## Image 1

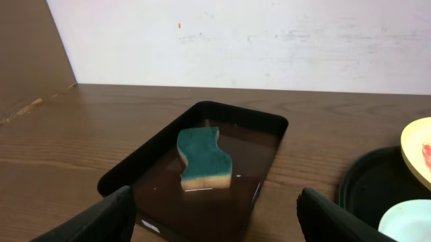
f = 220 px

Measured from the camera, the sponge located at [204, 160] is 0.32 meters away.
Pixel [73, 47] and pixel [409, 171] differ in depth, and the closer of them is pixel [409, 171].
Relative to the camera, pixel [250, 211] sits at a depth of 0.27 meters.
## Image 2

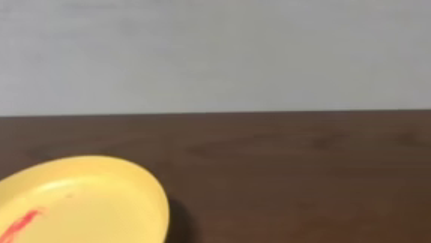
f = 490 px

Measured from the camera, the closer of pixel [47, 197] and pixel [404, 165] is pixel [47, 197].
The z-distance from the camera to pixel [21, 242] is 0.37 meters.
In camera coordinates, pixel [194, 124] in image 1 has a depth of 0.44 meters.
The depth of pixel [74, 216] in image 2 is 0.38 meters.
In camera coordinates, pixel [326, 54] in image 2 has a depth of 0.58 meters.
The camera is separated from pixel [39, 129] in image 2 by 0.65 meters.
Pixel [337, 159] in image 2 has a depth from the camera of 0.50 meters.
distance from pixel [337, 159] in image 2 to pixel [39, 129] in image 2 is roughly 0.38 meters
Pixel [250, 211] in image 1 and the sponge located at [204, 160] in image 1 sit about 0.09 meters from each other.
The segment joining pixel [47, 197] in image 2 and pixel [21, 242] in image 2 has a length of 0.05 meters.
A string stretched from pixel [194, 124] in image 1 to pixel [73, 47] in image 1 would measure 0.47 meters.
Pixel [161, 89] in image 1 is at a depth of 0.62 meters.
